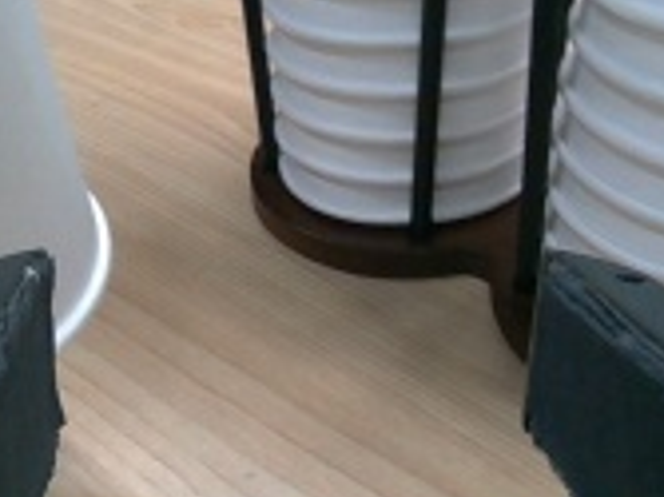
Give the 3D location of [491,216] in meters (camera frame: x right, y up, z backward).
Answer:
(0.048, 0.010, -0.278)

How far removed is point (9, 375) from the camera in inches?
3.05

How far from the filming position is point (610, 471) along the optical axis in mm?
88

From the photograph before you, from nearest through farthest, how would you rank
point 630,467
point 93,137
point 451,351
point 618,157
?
point 630,467, point 618,157, point 451,351, point 93,137

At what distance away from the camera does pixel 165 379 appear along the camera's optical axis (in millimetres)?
244

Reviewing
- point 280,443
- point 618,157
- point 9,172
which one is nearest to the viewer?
point 9,172

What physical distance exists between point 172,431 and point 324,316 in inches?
2.36

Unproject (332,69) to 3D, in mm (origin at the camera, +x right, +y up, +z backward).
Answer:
(-1, 51, -250)

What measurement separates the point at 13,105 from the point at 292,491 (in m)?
0.12

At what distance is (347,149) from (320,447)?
9.0 centimetres

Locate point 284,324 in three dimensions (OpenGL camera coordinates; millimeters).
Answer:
(-15, -23, -261)

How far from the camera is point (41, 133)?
14.8cm

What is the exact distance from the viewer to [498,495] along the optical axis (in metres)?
0.21

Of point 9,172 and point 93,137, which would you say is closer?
point 9,172

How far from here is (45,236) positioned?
152 millimetres

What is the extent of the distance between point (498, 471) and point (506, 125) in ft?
0.33

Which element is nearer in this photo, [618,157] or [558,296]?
[558,296]

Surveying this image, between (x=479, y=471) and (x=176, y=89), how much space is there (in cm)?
23.6

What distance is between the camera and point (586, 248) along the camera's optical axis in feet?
0.73

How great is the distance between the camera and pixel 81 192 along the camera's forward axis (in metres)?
0.17

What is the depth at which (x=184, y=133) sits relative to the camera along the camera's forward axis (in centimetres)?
35.6

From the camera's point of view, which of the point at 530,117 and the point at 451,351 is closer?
the point at 530,117

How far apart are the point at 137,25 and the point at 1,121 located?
0.33 m
